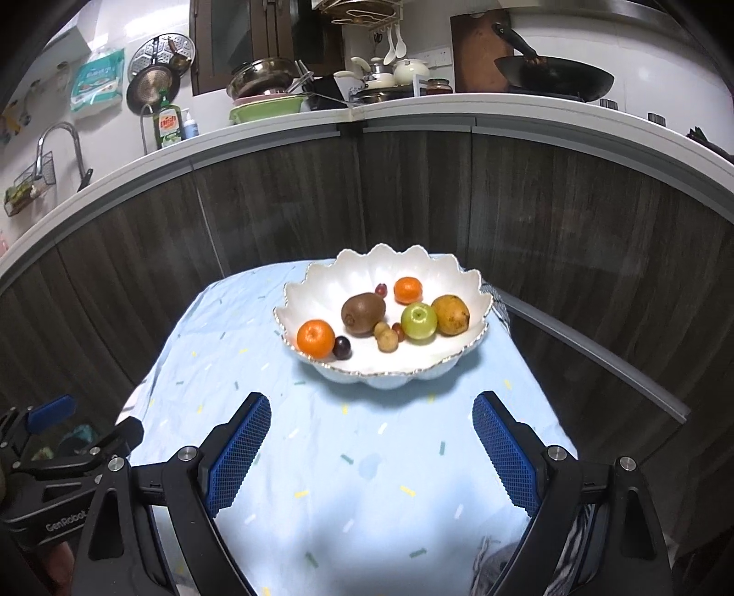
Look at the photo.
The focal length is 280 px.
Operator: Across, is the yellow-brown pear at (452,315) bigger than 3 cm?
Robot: yes
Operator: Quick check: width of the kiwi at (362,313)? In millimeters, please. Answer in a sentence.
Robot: A grasp on the kiwi at (362,313) requires a jaw opening of about 60 mm.
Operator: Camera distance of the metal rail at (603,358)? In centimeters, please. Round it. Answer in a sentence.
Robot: The metal rail at (603,358) is at a depth of 39 cm.
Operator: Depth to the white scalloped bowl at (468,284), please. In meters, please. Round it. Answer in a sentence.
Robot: The depth of the white scalloped bowl at (468,284) is 0.39 m.
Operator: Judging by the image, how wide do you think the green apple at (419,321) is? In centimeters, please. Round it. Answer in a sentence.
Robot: A grasp on the green apple at (419,321) requires a jaw opening of about 5 cm.
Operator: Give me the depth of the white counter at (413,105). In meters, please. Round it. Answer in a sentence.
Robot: In camera coordinates, the white counter at (413,105) has a depth of 0.47 m.
